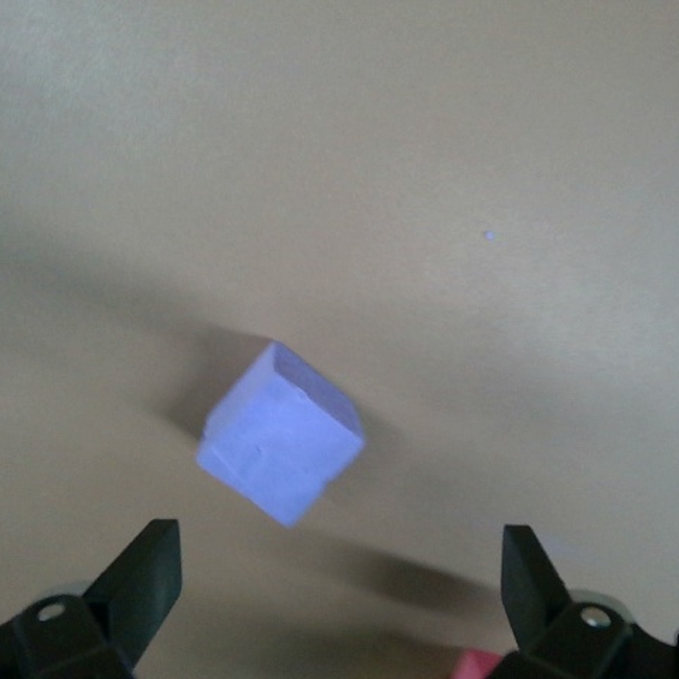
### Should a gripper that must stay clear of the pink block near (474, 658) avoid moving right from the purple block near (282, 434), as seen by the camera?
Yes.

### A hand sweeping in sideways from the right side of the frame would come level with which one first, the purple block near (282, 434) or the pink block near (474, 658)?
The pink block.

